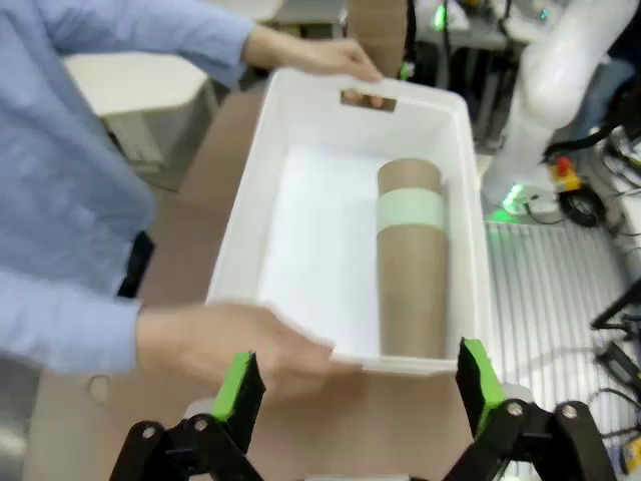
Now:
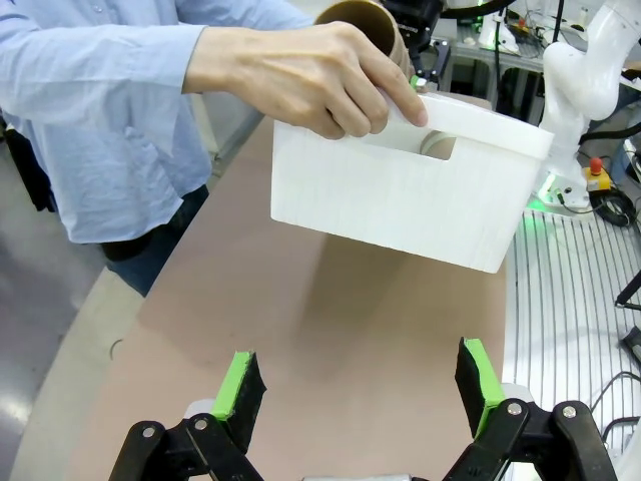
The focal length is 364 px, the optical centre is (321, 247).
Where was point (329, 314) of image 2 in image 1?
[296, 392]
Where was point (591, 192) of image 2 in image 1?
[558, 194]
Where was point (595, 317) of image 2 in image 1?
[569, 334]
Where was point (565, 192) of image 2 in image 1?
[531, 200]
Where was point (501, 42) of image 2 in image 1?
[449, 22]
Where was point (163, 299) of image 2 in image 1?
[126, 387]
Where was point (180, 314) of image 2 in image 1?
[147, 403]
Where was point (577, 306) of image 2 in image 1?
[549, 325]
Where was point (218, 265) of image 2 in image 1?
hidden
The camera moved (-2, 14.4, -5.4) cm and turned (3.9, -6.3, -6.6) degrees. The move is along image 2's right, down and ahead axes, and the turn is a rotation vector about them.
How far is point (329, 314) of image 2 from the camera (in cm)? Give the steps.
Same point in image 1: (296, 392)
Lens distortion: too large to triangulate
Depth by eye ≈ 55.0 cm
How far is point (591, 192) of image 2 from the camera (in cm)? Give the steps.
Same point in image 1: (558, 194)
Lens distortion: too large to triangulate
Depth by eye ≈ 83.8 cm
